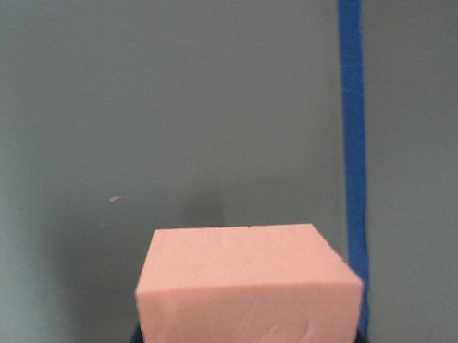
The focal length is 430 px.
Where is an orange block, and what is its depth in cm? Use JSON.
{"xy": [250, 309], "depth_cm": 11.2}
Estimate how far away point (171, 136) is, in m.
0.188
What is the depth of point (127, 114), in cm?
18.6
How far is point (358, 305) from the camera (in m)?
0.112
